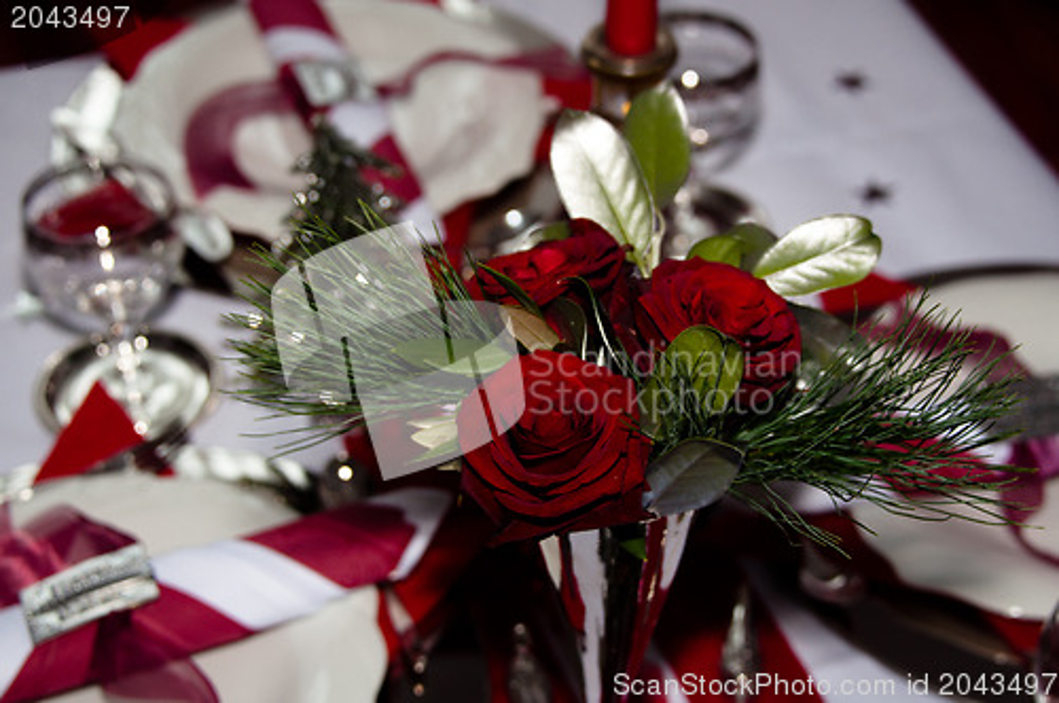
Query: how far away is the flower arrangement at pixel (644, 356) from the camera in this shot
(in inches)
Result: 22 in
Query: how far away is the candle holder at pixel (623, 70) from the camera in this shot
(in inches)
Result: 31 in
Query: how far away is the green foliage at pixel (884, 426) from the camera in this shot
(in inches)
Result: 22 in
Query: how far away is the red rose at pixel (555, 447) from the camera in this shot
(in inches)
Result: 21 in
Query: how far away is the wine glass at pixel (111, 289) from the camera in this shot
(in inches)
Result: 32 in
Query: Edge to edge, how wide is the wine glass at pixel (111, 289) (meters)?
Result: 0.07 m
